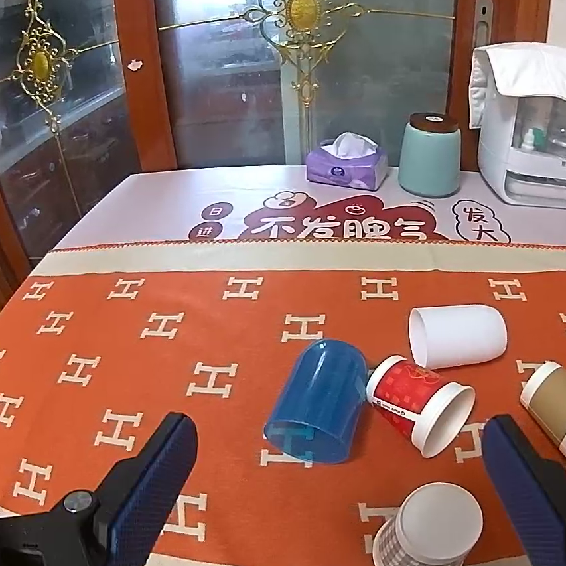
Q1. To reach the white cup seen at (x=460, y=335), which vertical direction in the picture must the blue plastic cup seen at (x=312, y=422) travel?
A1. up

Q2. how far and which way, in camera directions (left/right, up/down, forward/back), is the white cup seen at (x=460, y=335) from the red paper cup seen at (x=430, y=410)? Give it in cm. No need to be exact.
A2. 5 right; 5 up; 8 forward

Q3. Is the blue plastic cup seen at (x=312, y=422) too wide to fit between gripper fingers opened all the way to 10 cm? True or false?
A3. False.

